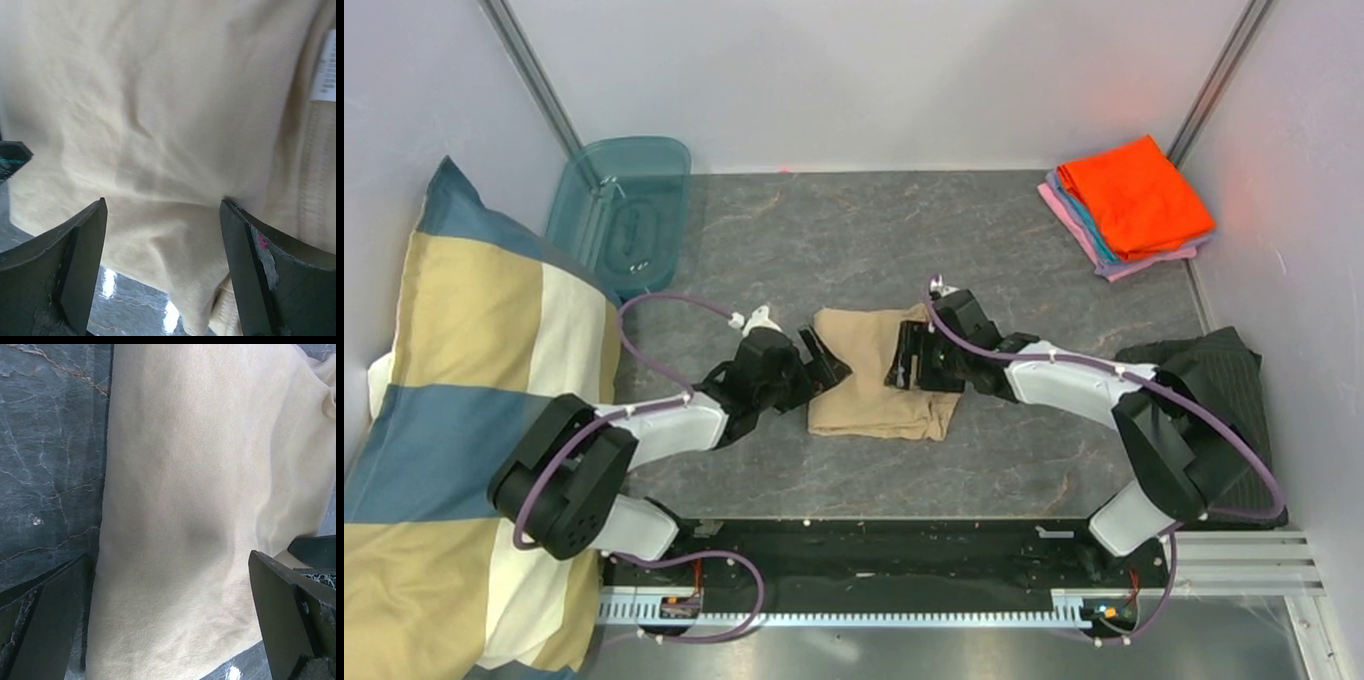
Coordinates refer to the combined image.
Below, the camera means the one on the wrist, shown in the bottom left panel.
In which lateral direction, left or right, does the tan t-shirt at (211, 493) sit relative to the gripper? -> right
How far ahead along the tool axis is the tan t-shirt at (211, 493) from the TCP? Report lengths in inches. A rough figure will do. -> 1
